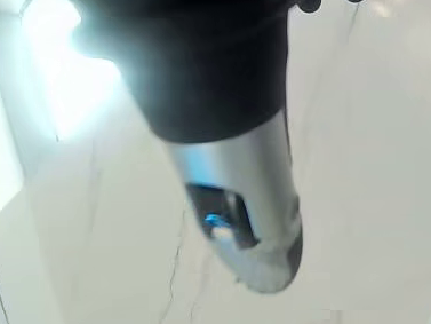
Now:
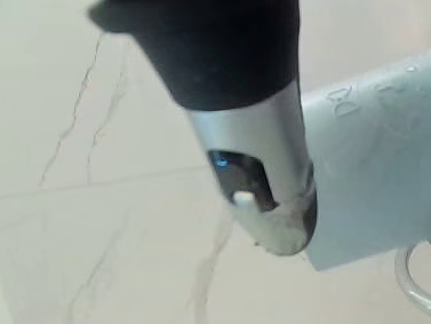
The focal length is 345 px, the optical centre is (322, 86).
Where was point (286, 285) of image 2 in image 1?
out of view
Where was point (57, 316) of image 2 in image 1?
out of view
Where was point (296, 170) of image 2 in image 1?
on the gripper
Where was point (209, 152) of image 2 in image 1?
on the gripper
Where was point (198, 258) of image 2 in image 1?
out of view
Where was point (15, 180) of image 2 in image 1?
out of view
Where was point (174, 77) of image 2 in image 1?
on the gripper
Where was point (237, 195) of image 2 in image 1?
on the gripper
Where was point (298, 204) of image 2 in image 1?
on the gripper
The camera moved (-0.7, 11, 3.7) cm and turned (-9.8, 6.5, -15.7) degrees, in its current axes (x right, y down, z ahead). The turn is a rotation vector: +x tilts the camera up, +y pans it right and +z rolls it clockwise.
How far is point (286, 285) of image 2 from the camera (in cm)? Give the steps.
Same point in image 1: out of view, so can't triangulate
Depth ~ 53.2 cm
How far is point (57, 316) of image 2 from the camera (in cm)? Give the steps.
Same point in image 1: out of view, so can't triangulate
Depth ~ 59.3 cm
